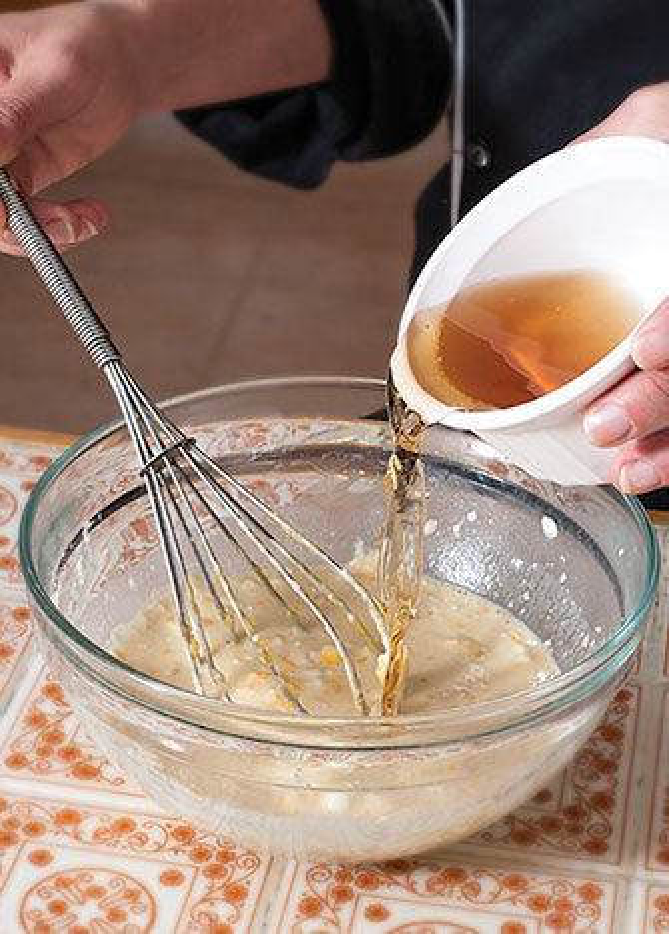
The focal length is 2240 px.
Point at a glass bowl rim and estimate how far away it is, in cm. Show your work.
Location: (276, 717)
Opposite edges: (24, 561), (600, 669)
Span in pixels = √((600 − 24)² + (669 − 561)²) = 586 px
Actual span ≈ 19.7 cm
Distance = focal length × actual span / span in pixels = 2240 × 19.7 / 586 = 75.3 cm
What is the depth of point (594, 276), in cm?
82.4
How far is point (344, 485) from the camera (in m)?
0.956
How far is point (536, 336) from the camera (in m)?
0.809
